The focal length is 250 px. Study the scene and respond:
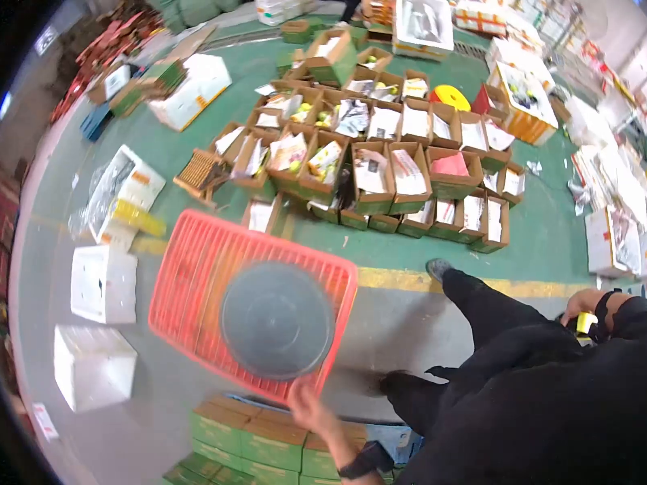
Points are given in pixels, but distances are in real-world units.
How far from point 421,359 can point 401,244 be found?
1.923 feet

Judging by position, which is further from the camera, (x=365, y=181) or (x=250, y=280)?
(x=365, y=181)

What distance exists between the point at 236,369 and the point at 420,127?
1139 millimetres

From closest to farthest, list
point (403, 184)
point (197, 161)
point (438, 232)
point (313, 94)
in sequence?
1. point (403, 184)
2. point (313, 94)
3. point (438, 232)
4. point (197, 161)

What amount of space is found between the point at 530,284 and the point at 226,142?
1.973 m

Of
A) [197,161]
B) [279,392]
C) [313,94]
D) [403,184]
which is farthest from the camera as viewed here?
[197,161]

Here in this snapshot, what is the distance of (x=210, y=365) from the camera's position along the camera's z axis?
0.575m

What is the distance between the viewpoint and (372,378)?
102.9 centimetres

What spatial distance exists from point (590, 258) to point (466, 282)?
4.655ft

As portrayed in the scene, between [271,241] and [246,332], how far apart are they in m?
0.239

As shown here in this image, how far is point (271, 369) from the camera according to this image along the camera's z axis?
532 mm

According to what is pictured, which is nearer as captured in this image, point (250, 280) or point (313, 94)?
point (250, 280)

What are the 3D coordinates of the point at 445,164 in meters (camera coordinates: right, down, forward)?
(0.492, -0.325, 0.893)

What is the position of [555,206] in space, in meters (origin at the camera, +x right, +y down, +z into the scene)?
(1.617, -0.266, 1.168)

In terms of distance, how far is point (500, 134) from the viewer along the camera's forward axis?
2.965 ft

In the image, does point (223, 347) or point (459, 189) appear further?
point (459, 189)

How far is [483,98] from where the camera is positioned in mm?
1222

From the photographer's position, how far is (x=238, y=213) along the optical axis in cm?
140.2

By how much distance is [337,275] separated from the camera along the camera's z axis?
23.25 inches

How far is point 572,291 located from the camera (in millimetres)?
1030

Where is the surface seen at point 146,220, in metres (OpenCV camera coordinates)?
(-1.118, -0.136, 1.261)

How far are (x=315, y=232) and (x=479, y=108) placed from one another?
51.87 inches

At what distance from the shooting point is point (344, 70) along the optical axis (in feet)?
3.195
